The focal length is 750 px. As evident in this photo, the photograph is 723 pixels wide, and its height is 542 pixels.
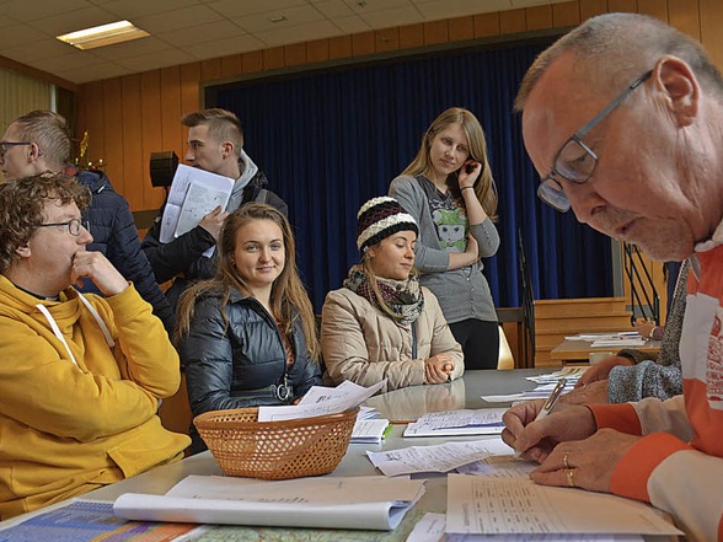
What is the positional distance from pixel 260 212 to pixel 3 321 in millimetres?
1049

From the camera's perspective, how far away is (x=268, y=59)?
290 inches

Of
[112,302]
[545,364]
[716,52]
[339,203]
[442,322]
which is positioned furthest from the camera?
[339,203]

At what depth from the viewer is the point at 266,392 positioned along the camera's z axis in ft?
7.27

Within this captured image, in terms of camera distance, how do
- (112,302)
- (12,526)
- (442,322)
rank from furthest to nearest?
(442,322) > (112,302) > (12,526)

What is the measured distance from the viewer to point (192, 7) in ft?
20.2

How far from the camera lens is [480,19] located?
668cm

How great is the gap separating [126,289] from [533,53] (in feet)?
18.3

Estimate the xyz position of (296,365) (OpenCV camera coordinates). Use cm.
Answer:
(-20, 29, 233)

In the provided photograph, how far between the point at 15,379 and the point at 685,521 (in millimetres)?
1257

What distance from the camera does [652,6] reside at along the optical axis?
245 inches

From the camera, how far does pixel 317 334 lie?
2716 millimetres

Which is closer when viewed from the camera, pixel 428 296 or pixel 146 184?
pixel 428 296

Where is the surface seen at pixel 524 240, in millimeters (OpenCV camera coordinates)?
(1418, -267, 6481)

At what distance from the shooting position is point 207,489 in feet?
3.28

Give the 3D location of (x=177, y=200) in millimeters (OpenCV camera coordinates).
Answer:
(-731, -279, 2975)

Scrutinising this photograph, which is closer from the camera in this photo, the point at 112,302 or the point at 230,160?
the point at 112,302

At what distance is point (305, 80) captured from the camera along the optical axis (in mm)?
7349

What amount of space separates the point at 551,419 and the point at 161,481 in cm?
58

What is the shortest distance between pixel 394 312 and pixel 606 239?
4265 mm

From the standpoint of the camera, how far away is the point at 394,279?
2.67m

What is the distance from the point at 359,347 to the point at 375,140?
490cm

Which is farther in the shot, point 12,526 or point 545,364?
point 545,364
